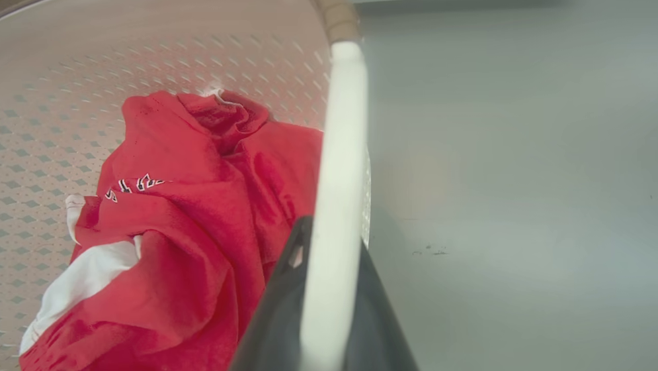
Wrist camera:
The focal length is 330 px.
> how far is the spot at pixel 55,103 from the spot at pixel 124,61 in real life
6.7 centimetres.
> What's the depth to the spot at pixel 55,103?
21.8 centimetres.
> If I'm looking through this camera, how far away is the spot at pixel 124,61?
20.2 centimetres.
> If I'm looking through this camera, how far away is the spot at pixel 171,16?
17.6 centimetres.
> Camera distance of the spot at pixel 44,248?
23.0 centimetres.
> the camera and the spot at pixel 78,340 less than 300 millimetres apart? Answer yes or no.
Yes.
